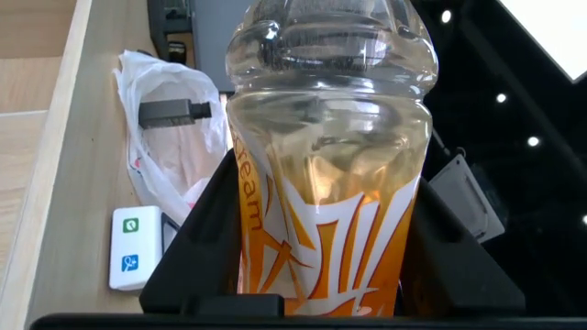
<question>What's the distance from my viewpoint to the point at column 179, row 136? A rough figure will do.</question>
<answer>Looks like 79 centimetres.</answer>
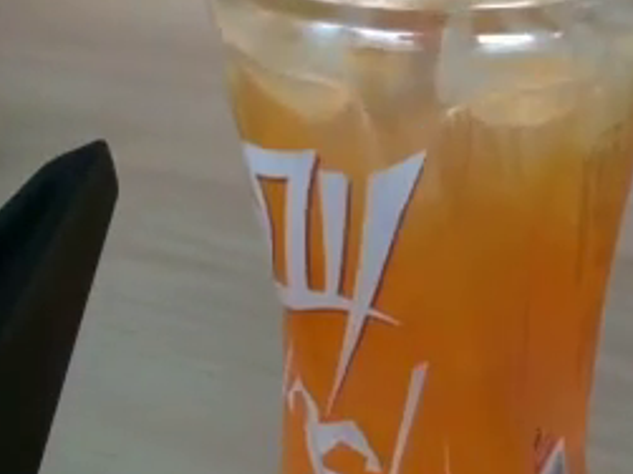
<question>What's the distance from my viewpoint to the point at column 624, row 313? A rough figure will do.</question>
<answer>Looks like 29 centimetres.</answer>
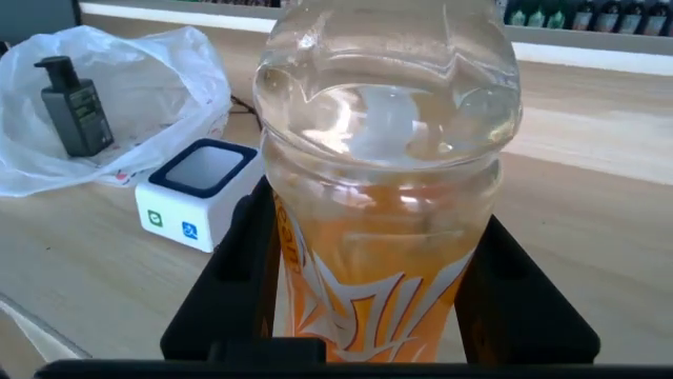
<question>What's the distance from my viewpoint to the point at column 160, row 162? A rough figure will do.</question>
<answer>Looks like 48 centimetres.</answer>
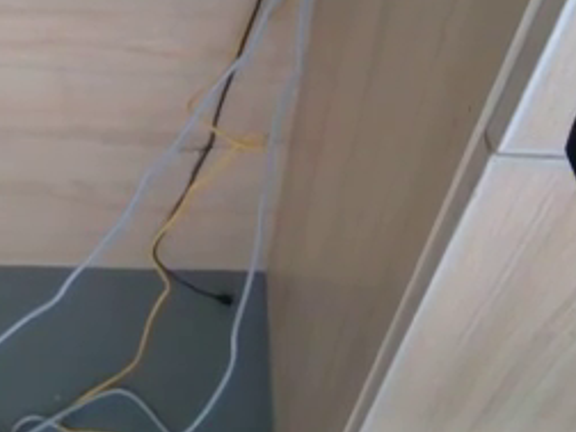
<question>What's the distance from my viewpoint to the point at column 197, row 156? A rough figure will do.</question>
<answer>Looks like 108 centimetres.</answer>
